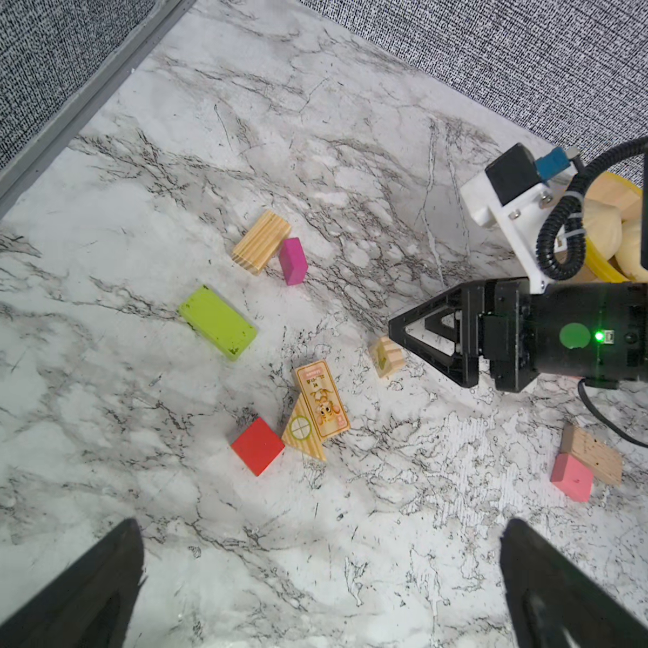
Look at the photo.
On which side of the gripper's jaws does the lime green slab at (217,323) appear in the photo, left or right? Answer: Left
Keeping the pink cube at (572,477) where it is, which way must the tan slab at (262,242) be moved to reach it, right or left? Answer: Right
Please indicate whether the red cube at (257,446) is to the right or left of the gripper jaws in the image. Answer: Left
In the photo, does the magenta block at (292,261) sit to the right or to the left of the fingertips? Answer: Left
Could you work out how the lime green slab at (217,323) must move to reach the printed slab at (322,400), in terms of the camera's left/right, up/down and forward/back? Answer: Right 3.5 inches / down 2.4 inches / forward 0.1 inches
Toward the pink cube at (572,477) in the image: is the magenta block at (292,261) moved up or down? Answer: Down
